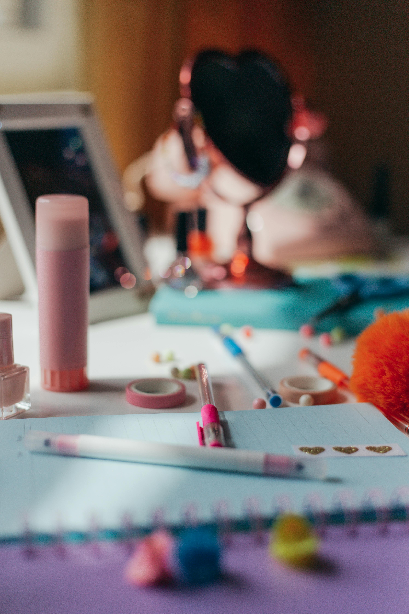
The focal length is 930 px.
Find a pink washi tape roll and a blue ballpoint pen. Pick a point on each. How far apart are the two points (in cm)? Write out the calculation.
Pink washi tape roll: at (156, 393), depth ≈ 51.8 cm
Blue ballpoint pen: at (250, 369), depth ≈ 55.0 cm
Gap across the image ≈ 5.5 cm
Depth gap = 55.0 - 51.8 = 3.2 cm
Total distance = √(gap across the image² + depth gap²) = √(5.5² + 3.2²) = 6.4 cm
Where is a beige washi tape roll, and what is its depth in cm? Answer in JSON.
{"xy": [308, 387], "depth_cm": 53.2}
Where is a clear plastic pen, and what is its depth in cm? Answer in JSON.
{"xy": [208, 410], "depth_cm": 46.4}
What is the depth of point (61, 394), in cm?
51.6
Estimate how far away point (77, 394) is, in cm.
51.8
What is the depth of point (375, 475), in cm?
42.0
